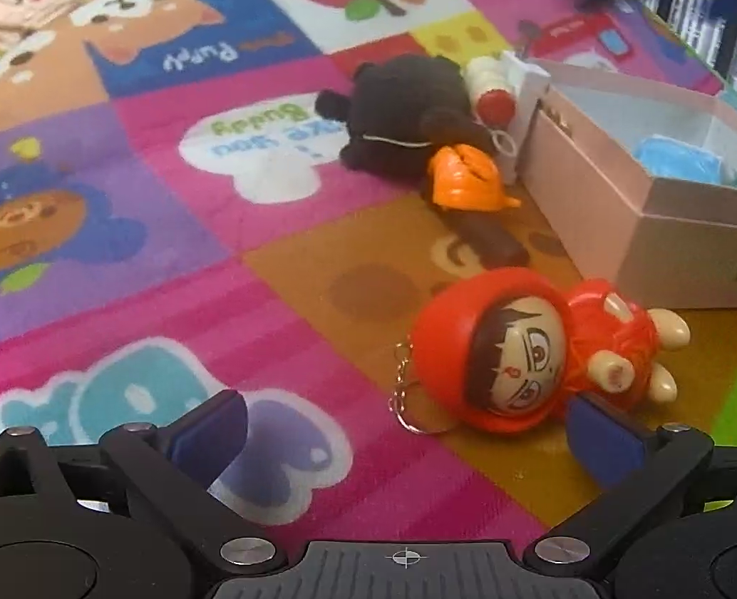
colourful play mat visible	Yes
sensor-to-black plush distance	27.1 cm
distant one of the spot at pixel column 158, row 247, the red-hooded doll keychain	The spot at pixel column 158, row 247
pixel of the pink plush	Can't see any pink plush
